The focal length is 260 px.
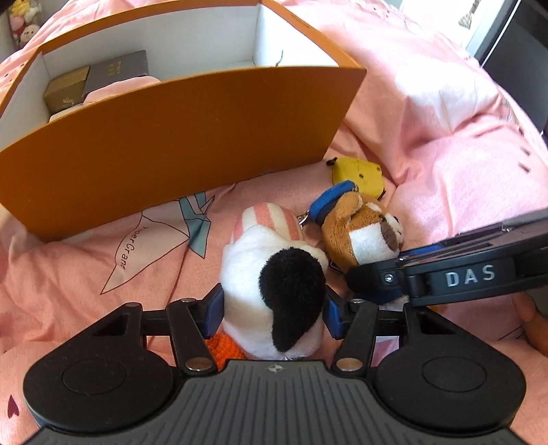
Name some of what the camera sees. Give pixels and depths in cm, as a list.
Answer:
- orange cardboard box (177, 137): 14.8 cm
- white plush (274, 273): 11.7 cm

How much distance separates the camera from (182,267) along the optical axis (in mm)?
193

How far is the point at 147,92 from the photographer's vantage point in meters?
0.11

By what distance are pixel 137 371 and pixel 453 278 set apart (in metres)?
0.11

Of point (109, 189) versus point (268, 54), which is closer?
point (109, 189)

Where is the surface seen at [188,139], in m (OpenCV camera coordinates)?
(-0.057, -0.059, 0.154)

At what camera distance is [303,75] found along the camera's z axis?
14.3 cm

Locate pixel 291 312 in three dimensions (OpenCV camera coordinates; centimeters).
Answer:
(0.8, 3.8, 11.3)

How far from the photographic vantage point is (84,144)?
0.11 metres

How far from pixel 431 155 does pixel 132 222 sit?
0.31 m

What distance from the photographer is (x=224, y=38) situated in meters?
0.27

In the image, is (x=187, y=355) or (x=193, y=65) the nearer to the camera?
(x=187, y=355)

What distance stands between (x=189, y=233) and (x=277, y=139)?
103mm

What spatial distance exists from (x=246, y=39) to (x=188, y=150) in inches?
9.54

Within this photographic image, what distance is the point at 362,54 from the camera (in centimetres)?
26.1

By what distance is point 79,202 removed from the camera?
148 mm

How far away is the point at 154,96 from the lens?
11.3 centimetres

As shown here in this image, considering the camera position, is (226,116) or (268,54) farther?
(268,54)
